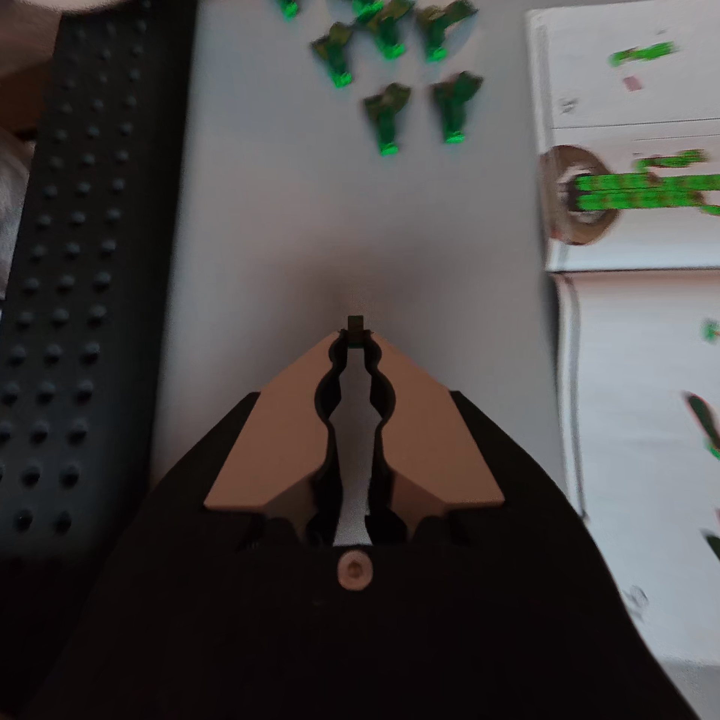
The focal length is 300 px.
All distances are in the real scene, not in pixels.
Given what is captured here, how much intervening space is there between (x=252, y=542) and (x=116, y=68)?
318 mm

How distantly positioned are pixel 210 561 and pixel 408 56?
30.4 centimetres

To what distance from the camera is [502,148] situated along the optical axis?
194mm

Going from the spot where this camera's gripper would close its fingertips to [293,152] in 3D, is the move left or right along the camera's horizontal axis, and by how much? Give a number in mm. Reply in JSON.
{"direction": "left", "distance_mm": 44}

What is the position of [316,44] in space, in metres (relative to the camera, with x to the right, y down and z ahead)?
(-0.031, -0.225, 0.215)

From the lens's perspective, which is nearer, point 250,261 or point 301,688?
point 301,688

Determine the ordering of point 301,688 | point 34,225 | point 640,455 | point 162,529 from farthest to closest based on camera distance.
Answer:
point 34,225 > point 640,455 > point 162,529 > point 301,688

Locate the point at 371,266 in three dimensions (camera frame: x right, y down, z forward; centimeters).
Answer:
(0.7, -5.8, 18.8)

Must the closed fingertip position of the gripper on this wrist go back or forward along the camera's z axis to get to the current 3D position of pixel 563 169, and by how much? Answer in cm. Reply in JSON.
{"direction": "forward", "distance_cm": 3.1}

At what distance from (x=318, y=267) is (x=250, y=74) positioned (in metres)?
0.167

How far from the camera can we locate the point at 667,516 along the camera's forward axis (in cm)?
14.8

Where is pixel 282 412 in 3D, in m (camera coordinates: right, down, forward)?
(-0.022, 0.015, 0.088)

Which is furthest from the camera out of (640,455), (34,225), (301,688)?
(34,225)

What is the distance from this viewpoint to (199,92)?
22.6 cm

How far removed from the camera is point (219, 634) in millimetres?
43

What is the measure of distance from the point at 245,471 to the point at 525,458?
0.068 meters

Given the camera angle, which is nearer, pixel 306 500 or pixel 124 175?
pixel 306 500

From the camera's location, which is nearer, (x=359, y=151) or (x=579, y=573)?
(x=579, y=573)

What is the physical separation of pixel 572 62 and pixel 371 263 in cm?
19.2

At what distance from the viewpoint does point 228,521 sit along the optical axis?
6.1cm

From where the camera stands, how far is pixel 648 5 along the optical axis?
7.98 inches

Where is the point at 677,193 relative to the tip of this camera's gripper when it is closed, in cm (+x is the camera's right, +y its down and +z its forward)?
(18.2, -8.1, 1.8)

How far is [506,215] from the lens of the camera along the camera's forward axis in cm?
18.6

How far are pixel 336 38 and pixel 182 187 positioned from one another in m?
0.148

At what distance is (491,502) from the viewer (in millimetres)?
64

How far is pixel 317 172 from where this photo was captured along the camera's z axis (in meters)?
0.204

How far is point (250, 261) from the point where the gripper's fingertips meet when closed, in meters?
0.096
